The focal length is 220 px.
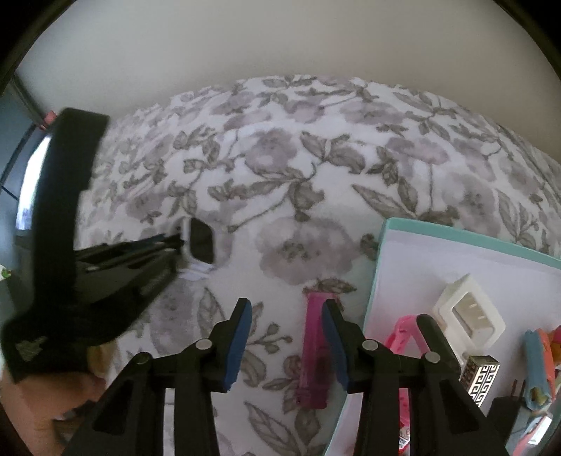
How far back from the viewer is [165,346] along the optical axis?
155 millimetres

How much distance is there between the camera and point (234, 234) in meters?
0.180

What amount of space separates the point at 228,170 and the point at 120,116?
0.698m

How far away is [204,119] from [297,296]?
0.962ft

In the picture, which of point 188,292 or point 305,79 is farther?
point 305,79

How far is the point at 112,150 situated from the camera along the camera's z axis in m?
0.363

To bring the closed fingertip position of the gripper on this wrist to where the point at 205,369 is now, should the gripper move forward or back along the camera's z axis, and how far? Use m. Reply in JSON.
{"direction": "back", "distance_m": 0.066}

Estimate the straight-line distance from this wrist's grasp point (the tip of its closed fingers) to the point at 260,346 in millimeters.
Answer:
40

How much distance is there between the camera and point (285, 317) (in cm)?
14.6

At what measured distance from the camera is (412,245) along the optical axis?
0.447ft

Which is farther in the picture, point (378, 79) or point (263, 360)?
point (378, 79)

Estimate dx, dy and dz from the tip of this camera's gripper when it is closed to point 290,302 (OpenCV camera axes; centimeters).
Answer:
(0.3, 0.2, 2.0)

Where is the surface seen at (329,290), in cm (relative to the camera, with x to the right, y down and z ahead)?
(3.1, 3.0, 14.6)

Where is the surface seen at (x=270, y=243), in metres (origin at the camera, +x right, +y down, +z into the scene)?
(-0.011, -0.003, 0.169)

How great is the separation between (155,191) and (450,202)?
31.8 centimetres

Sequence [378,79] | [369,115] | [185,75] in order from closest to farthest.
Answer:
[369,115], [378,79], [185,75]

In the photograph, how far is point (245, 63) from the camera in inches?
11.58

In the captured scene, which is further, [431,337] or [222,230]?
[222,230]

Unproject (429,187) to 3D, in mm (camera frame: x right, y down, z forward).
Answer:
(125, -52, 152)

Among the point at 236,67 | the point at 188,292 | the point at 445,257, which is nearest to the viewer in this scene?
the point at 445,257

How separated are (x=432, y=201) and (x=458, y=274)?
0.065m

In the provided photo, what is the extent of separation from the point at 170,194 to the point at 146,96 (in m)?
0.488

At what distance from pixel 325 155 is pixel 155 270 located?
6.66 inches

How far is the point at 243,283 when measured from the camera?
16.2 cm

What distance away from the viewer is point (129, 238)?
214 mm

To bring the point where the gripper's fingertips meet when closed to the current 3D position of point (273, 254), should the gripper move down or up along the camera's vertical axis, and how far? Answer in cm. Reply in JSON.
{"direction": "up", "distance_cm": 3.1}

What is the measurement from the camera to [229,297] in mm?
160
